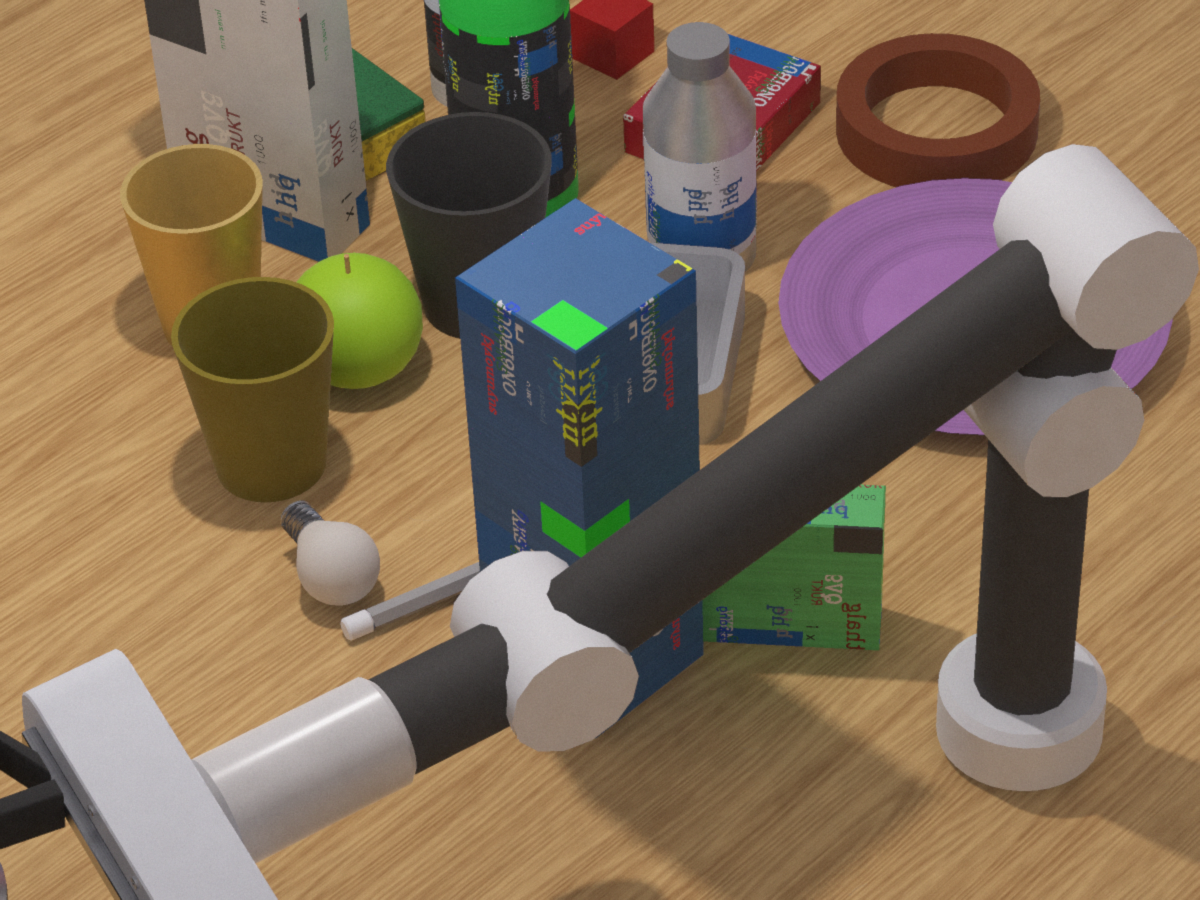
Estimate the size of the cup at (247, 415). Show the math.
Physical size ≈ 10.3 cm
Edge pixels: (243, 498), (255, 277)
Apparent size = √((255 − 243)² + (498 − 277)²) = 221 px
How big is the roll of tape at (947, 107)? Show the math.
Physical size ≈ 10.6 cm
Edge pixels: (836, 116), (1039, 100)
Apparent size = √((1039 − 836)² + (116 − 100)²) = 204 px
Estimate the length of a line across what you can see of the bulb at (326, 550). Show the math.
Physical size ≈ 3.4 cm
Edge pixels: (307, 591), (341, 522)
Apparent size = √((341 − 307)² + (591 − 522)²) = 77 px
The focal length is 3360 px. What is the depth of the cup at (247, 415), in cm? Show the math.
Distance from the camera = focal length × physical size / apparent size = 3360 × 10.3 / 221 = 156.6 cm
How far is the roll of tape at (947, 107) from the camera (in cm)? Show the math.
Distance from the camera = focal length × physical size / apparent size = 3360 × 10.6 / 204 = 174.6 cm
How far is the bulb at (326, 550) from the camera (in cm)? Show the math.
Distance from the camera = focal length × physical size / apparent size = 3360 × 3.4 / 77 = 148.4 cm
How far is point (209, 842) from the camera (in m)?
1.239
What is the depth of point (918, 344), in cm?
127.0
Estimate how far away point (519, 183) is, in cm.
164.9
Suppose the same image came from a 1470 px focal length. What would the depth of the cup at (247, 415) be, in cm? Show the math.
Distance from the camera = focal length × physical size / apparent size = 1470 × 10.3 / 221 = 68.5 cm
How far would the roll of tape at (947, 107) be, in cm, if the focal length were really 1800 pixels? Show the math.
Distance from the camera = focal length × physical size / apparent size = 1800 × 10.6 / 204 = 93.5 cm
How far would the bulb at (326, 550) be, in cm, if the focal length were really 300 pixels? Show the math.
Distance from the camera = focal length × physical size / apparent size = 300 × 3.4 / 77 = 13.2 cm
